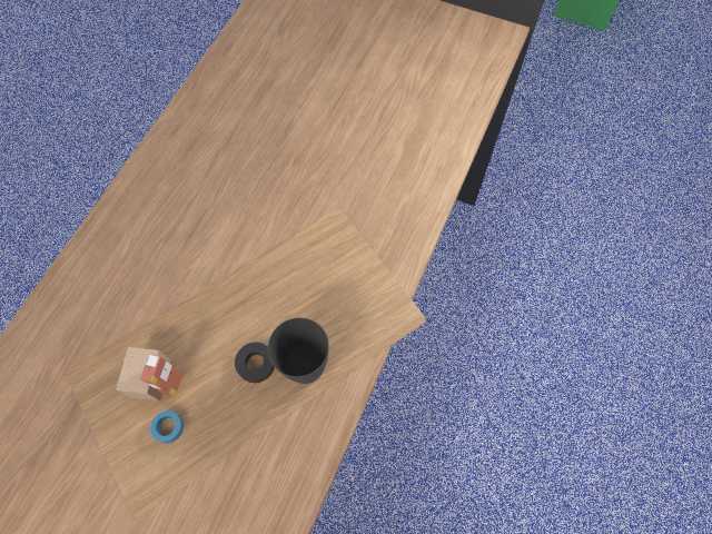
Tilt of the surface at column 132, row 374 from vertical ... 90 deg
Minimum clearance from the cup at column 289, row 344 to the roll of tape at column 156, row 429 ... 18.7 centimeters
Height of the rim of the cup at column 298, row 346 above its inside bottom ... 10.7 centimeters
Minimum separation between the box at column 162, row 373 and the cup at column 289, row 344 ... 16.7 centimeters
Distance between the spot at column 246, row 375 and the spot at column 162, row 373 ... 13.9 centimeters
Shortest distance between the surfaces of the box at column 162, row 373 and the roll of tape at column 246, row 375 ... 9.4 centimeters
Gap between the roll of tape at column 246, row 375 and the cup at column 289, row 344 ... 1.5 centimeters
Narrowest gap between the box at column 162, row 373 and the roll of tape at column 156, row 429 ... 2.6 centimeters
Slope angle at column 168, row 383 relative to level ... 90 deg
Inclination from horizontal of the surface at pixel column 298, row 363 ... 0 deg
